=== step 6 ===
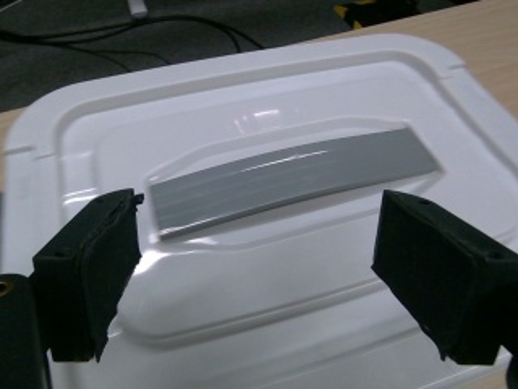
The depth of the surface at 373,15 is 1.65 m.
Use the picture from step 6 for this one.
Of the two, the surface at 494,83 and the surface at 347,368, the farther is the surface at 494,83.
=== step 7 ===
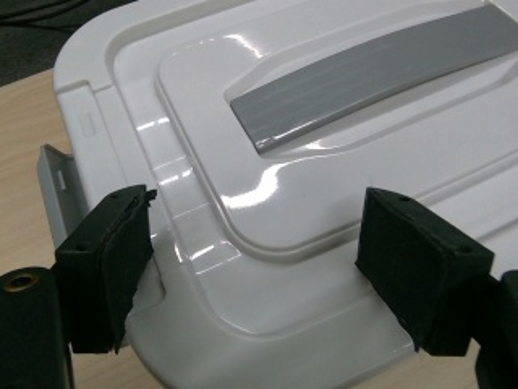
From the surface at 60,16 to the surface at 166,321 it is 1.58 m.
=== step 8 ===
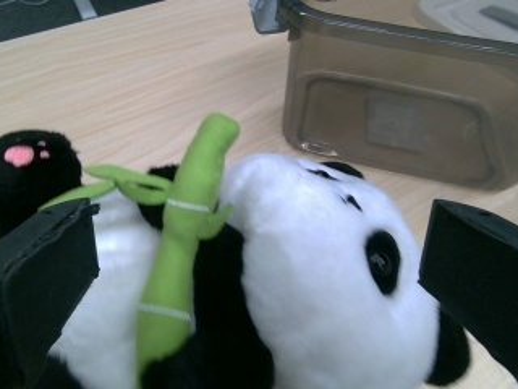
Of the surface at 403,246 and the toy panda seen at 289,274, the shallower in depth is the toy panda seen at 289,274.
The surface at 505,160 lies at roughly 0.27 m from the camera.
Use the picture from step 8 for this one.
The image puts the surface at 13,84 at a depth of 0.34 m.
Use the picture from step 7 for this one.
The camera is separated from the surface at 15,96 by 0.30 m.
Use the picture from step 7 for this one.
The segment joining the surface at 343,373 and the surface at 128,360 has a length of 0.16 m.
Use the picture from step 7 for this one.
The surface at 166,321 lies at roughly 0.09 m from the camera.
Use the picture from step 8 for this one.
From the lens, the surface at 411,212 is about 0.29 m away.
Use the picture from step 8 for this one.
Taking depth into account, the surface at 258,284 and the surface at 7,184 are 0.11 m apart.
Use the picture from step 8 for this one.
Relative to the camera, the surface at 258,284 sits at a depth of 0.14 m.
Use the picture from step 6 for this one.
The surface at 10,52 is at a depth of 1.32 m.
